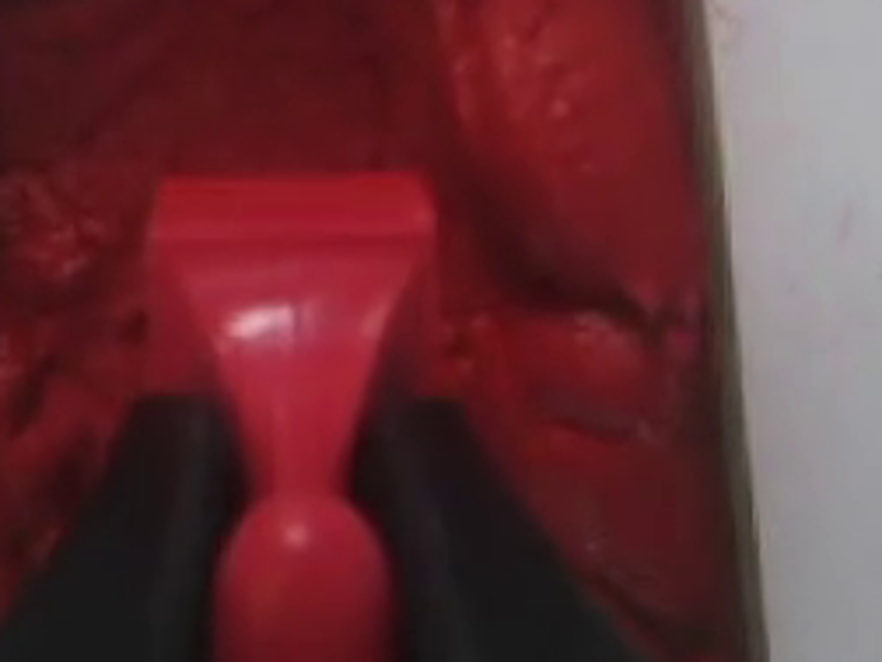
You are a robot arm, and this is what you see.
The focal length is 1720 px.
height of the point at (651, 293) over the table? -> 0.7 inches
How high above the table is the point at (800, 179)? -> 0.0 inches
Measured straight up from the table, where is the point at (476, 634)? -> 3.2 inches
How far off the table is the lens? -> 6.3 inches
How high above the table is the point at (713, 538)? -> 0.7 inches
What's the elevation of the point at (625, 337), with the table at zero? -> 0.6 inches
